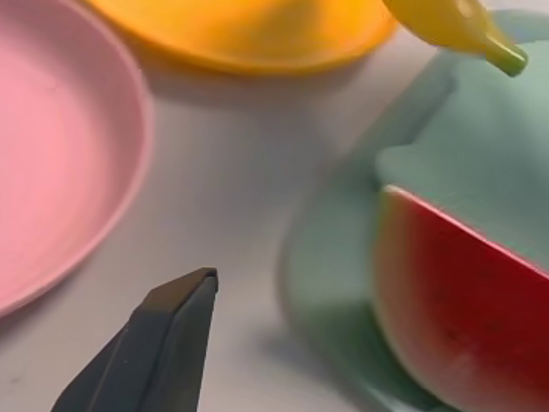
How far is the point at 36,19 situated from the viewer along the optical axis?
31.1 cm

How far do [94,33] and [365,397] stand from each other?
208 millimetres

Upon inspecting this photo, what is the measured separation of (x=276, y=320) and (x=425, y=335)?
66 mm

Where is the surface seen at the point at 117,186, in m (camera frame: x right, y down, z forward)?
(-0.064, -0.007, 0.260)

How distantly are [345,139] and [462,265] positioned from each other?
0.139 metres

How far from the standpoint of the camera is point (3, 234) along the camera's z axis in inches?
9.84

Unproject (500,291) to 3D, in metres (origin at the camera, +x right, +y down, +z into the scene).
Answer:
(0.074, 0.028, 0.191)

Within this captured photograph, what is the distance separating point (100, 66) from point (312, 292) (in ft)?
0.478

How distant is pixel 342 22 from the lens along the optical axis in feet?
1.212

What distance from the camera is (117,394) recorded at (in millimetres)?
85

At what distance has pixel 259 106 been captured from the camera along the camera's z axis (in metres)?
0.324

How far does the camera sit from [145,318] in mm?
101

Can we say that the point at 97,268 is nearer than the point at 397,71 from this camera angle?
Yes

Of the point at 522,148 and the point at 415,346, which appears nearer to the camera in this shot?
the point at 415,346

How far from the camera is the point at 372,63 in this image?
0.360 meters

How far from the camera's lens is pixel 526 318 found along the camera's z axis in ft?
0.627

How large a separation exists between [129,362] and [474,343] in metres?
0.144

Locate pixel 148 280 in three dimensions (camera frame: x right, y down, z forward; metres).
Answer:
(-0.051, 0.031, 0.250)

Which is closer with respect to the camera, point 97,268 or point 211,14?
point 97,268

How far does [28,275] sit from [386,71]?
0.225 meters

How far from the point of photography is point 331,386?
23.1cm
